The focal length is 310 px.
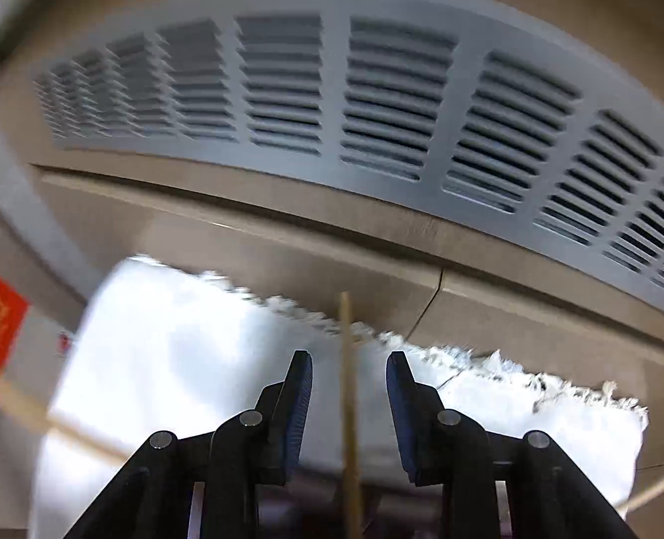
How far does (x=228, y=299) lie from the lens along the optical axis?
0.24 meters

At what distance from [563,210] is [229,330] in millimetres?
228

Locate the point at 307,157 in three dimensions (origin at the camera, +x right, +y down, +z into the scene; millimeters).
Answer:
(-9, -42, 109)

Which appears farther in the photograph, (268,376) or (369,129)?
(268,376)

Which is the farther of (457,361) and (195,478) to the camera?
(457,361)

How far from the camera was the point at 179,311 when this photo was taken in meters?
0.24

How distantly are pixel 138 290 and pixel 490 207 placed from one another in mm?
286

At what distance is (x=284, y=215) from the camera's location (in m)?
0.17

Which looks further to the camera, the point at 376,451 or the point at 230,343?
the point at 230,343

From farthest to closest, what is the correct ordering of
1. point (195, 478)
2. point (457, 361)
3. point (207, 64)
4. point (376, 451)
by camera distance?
point (457, 361)
point (376, 451)
point (207, 64)
point (195, 478)

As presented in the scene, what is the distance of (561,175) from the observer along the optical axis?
0.07 m

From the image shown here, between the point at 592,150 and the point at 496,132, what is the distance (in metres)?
0.03

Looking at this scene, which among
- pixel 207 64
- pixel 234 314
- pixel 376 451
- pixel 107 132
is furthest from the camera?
pixel 234 314

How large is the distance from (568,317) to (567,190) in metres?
0.10

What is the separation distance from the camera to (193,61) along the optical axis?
0.276ft

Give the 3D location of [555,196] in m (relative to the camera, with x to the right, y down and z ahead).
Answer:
(0.075, -0.026, 0.082)

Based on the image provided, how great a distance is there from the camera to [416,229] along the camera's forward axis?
4.82 inches

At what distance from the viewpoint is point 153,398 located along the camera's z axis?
0.20m

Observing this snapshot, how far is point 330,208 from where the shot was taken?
129 mm

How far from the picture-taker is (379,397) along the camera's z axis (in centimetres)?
20.1

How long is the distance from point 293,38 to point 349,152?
45 millimetres

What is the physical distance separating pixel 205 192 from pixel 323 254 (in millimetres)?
72

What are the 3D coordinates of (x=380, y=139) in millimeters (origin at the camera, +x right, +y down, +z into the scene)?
(16, -43, 93)
